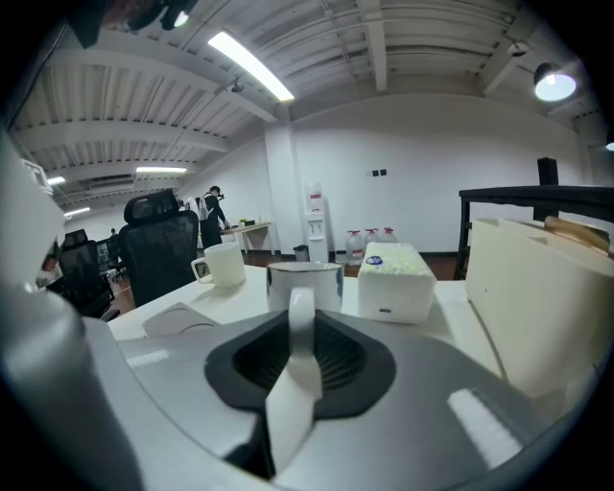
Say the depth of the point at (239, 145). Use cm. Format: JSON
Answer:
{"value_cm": 281.9}
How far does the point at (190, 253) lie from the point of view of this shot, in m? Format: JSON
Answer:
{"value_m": 0.651}
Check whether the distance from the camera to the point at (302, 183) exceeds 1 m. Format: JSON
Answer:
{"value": true}
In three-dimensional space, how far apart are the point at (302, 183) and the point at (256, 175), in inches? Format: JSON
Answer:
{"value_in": 43.1}
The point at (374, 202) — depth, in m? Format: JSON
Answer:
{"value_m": 2.093}
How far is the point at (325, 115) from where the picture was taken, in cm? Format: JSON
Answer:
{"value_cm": 199.7}
